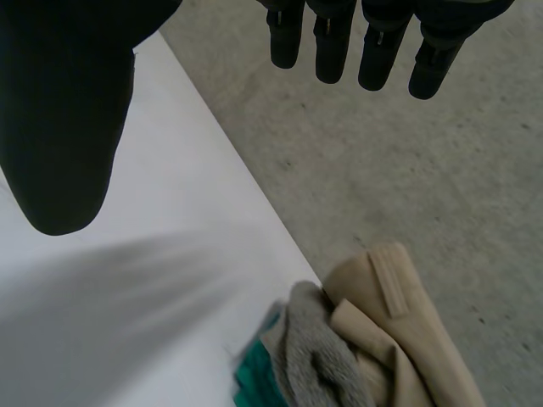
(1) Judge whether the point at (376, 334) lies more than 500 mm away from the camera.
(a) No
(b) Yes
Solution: (a)
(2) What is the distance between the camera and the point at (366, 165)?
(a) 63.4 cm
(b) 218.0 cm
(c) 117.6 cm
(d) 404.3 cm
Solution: (a)
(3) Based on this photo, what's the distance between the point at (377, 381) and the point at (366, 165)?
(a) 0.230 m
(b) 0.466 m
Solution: (b)
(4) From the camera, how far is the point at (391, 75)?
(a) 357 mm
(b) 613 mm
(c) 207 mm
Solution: (b)
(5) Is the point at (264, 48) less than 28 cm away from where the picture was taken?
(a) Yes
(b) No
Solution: (b)
